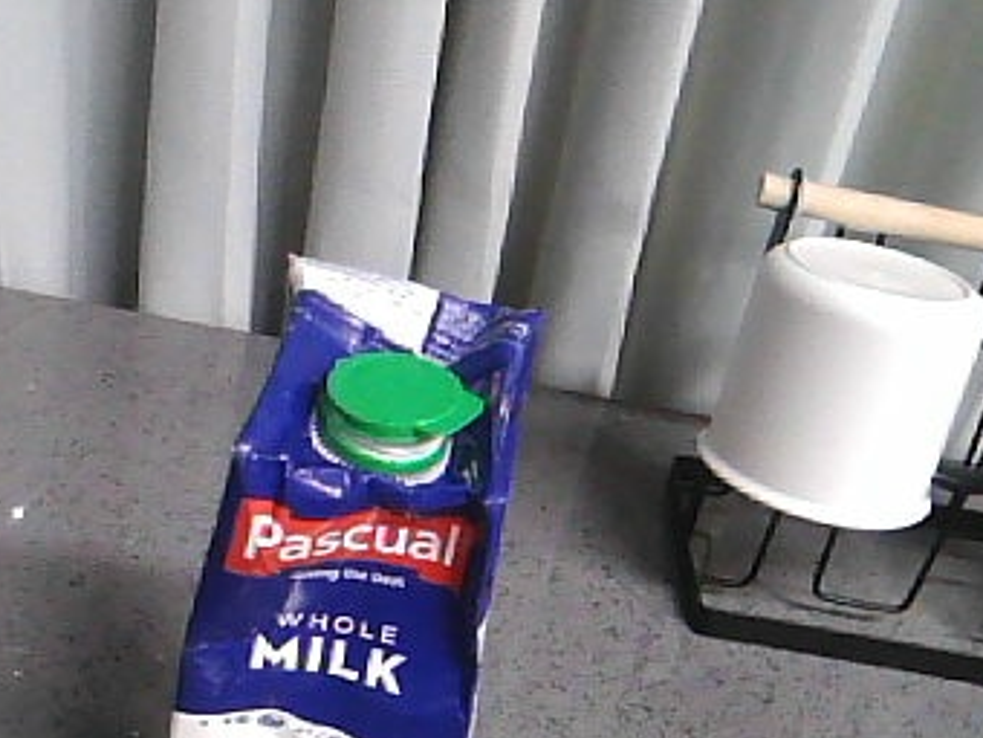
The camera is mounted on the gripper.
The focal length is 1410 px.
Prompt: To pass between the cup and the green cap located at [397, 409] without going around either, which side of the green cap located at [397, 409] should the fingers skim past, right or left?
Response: right

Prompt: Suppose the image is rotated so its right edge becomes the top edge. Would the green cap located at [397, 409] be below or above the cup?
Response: below

